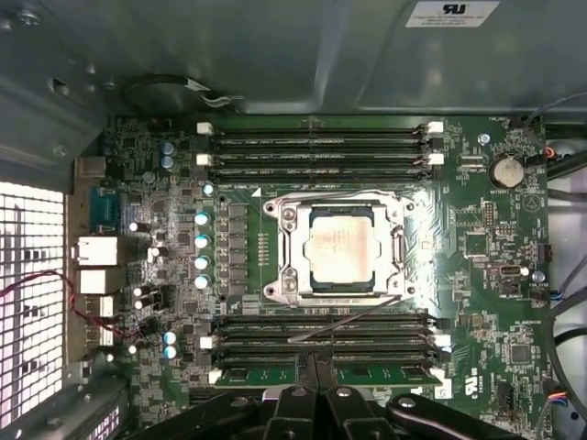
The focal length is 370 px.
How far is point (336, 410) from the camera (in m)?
0.099
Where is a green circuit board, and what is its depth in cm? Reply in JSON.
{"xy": [475, 254], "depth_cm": 24.6}
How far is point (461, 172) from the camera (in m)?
0.248
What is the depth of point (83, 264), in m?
0.214
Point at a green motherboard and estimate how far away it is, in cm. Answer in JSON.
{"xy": [290, 224], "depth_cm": 24.1}
